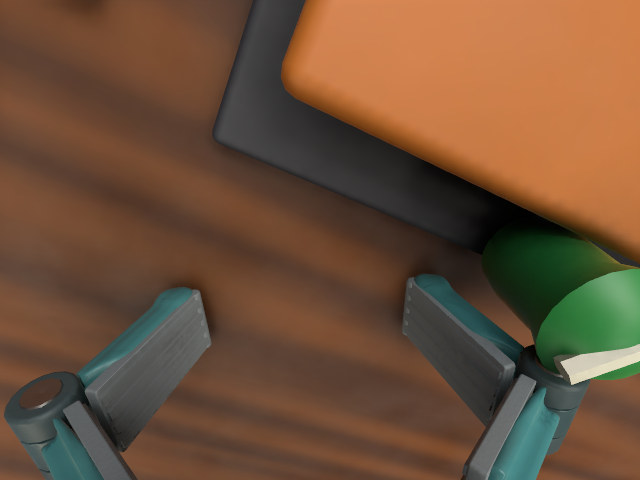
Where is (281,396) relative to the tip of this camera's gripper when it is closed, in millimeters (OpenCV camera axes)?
(-11, 45, 18)

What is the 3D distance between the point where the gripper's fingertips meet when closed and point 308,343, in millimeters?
19

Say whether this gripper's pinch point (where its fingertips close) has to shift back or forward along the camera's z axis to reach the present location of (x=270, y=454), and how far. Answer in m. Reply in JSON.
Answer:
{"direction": "forward", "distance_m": 0.036}

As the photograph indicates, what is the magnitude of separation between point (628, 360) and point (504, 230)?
1.68 inches

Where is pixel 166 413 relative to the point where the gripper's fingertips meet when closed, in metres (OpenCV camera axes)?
(-0.061, 0.053, 0.019)

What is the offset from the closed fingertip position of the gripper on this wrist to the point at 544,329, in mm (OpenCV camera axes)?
(56, -2, -56)

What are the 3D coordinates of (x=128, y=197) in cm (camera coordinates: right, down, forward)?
(-5.9, -1.3, 10.7)

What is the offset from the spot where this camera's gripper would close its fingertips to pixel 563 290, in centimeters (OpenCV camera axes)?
(5.9, -1.1, -5.7)

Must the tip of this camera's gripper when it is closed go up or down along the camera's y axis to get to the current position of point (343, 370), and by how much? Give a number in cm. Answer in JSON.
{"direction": "down", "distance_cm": 3.2}

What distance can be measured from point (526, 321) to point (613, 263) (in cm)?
2.3

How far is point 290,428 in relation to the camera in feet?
0.53

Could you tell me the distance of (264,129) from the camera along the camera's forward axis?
0.310 ft

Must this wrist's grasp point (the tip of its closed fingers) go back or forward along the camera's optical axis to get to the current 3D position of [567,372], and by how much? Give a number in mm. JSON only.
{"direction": "back", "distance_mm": 60}

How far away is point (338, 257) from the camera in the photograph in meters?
0.12

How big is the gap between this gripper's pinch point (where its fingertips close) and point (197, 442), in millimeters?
93

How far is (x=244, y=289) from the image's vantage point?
0.12 meters

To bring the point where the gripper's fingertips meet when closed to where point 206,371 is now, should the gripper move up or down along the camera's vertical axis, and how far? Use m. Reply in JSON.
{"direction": "down", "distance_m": 0.031}

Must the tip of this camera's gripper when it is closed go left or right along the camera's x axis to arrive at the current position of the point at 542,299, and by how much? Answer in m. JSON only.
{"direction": "right", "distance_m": 0.058}

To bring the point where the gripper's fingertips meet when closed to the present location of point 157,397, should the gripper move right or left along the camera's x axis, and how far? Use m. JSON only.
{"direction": "left", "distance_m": 0.043}

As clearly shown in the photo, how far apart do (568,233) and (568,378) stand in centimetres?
3.8
